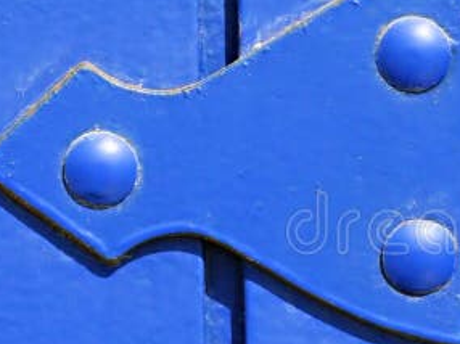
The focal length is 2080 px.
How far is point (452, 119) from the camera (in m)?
0.394
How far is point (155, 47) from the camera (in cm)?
39.8
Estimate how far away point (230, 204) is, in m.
0.395
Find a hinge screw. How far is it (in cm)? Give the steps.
Location: (100, 169)
Endpoints: (92, 208), (108, 132)
Apparent span = sqrt((108 - 92)^2 + (208 - 132)^2) = 78 px
Actual span: about 1.5 cm
Depth = focal length * actual span / apparent span = 2080 * 1.5 / 78 = 40.0 cm
